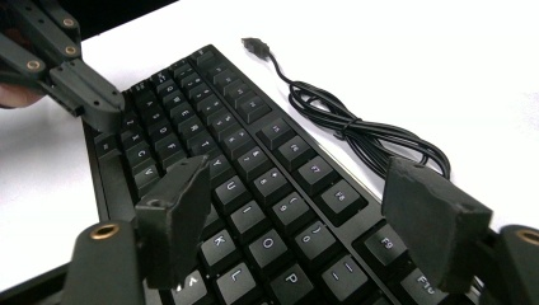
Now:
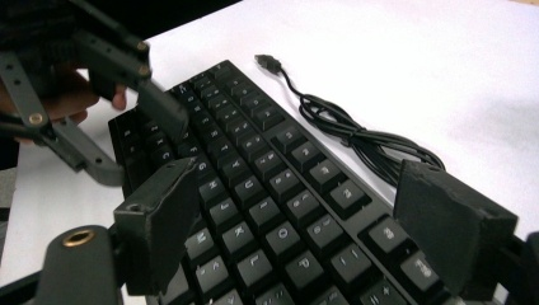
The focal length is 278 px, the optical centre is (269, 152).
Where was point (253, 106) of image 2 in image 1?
[237, 95]
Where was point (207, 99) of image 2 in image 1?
[188, 89]
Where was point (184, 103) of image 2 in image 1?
[164, 93]
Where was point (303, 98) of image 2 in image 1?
[292, 86]
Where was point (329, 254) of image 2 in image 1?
[320, 268]
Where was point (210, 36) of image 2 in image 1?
[194, 18]
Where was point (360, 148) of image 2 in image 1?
[355, 141]
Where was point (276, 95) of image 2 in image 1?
[263, 83]
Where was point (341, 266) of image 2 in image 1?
[333, 281]
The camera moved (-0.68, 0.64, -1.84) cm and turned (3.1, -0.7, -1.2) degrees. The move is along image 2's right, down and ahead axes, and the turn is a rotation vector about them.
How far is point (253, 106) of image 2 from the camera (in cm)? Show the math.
Same point in image 1: (237, 95)
Lens distortion: small
Corrected for the turn = (237, 95) rotated by (-3.1, 0.7, 1.2) degrees = (242, 110)
Parallax in x = 242 - 253 = -11 px
Pixels from centre = 242 - 269 = -27 px
Depth = (focal length * move right - pixels from centre * move ahead) / parallax = (278 * (-0.68) - (-27) * (-1.84)) / (-11) = (-189.04 - 49.68) / (-11) = -238.72 / (-11) = 21.7 cm
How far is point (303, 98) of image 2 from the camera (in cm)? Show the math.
Same point in image 1: (292, 86)
Lens distortion: small
Corrected for the turn = (292, 86) rotated by (-3.1, 0.7, 1.2) degrees = (296, 102)
Parallax in x = 296 - 303 = -7 px, too small to triangulate
Estimated depth: about 22.8 cm
